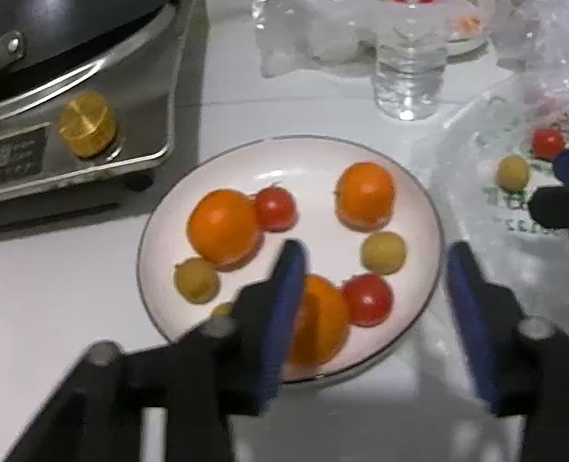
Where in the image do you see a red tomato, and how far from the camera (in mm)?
[547, 142], 263 mm

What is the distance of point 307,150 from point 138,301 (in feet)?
0.52

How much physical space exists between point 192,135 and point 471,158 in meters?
0.24

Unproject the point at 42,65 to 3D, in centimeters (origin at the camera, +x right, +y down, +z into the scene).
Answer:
(-23.6, -13.5, 30.3)

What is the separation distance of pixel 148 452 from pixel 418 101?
33.3cm

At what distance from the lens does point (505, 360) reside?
0.07 m

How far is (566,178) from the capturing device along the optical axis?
0.15 meters

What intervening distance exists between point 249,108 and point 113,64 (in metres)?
0.14

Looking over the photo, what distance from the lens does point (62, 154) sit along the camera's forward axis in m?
0.25

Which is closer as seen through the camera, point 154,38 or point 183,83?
point 154,38

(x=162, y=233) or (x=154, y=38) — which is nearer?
(x=162, y=233)

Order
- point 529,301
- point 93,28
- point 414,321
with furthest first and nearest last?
1. point 93,28
2. point 529,301
3. point 414,321

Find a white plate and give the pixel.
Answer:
[219, 182]

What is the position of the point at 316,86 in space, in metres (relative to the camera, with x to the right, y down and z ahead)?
(0.031, -0.149, 0.393)

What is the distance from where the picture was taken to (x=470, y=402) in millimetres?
174

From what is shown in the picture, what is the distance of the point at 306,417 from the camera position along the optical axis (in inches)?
7.38

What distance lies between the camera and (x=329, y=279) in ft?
0.76

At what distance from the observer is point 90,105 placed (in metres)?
0.23

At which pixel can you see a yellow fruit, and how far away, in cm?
(513, 173), 24.7 cm

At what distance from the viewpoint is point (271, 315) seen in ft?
0.31
